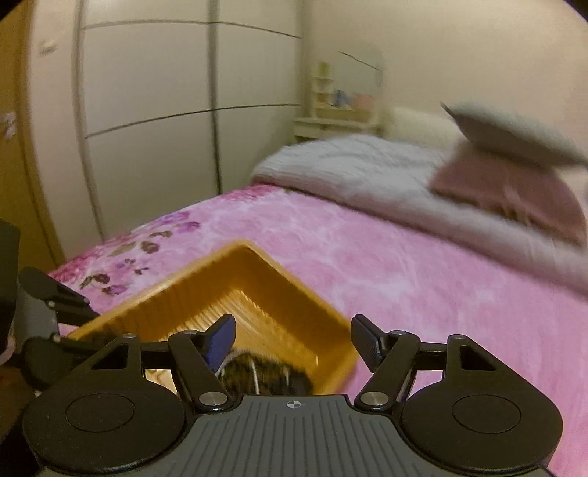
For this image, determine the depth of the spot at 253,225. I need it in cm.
About 64 centimetres from the camera.

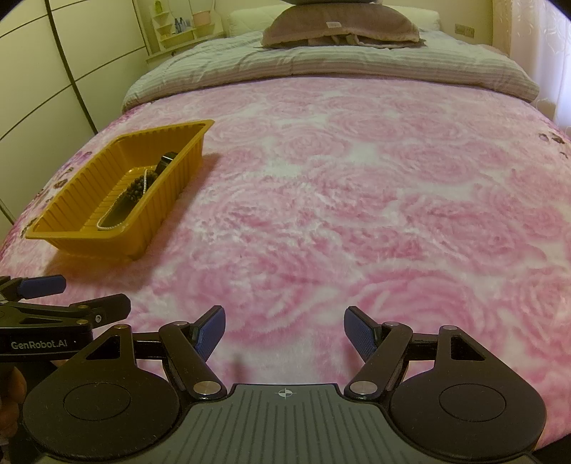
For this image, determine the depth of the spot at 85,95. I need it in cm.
About 121 centimetres from the camera.

